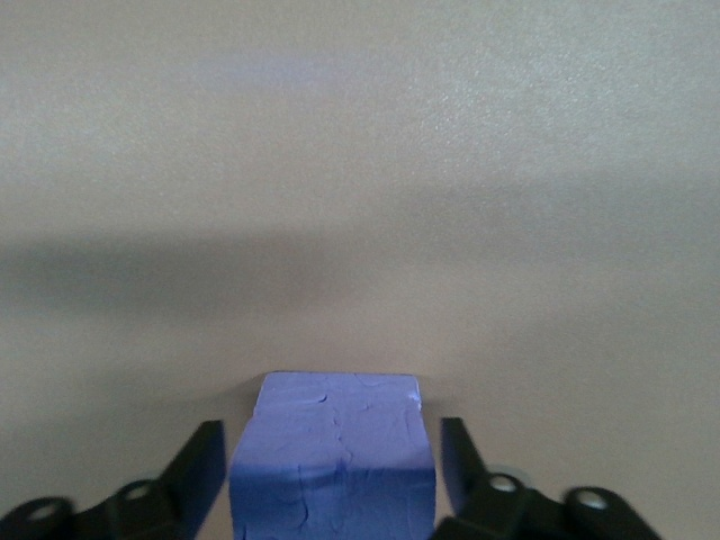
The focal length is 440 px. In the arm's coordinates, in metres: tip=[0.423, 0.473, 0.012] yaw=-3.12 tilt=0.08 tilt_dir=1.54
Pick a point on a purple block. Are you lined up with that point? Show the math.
Purple block: pixel (332, 451)
Going straight down, the gripper lands at: (334, 430)
Offset right in the image ≈ 0.002 m
Offset up in the image ≈ 0.014 m (as if seen from straight overhead; perspective puts the point's pixel below the landing spot)
Image right, in the arm's axes = (cos(yaw), sin(yaw)) = (cos(-3.12), sin(-3.12)) = (-1.000, -0.022)
Image up, in the arm's axes = (-sin(yaw), cos(yaw)) = (0.022, -1.000)
Move = offset right × image right + offset up × image up = 0.002 × (-1.000, -0.022) + 0.014 × (0.022, -1.000) = (-0.002, -0.014) m
Goal = tip + move = (0.423, 0.473) + (-0.002, -0.014) = (0.421, 0.459) m
Length of the move = √((-0.002)² + (-0.014)²) = 0.014 m
Lined up (within 0.02 m)? 0.014 < 0.02, so yes
